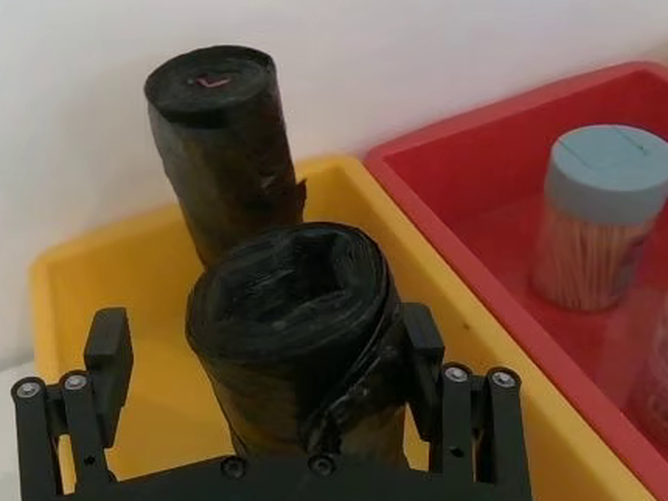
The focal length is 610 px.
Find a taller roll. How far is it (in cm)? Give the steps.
Position in the image: (216, 115)
Edge pixels: (163, 167), (285, 136)
Apparent span = √((285 - 163)² + (167 - 136)²) = 126 px
Physical span ≈ 4.4 cm
Distance from the camera = focal length · physical span / apparent span = 610 · 4.4 / 126 = 21.3 cm
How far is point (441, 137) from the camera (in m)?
0.321
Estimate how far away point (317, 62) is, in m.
0.311
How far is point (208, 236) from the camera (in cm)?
23.0
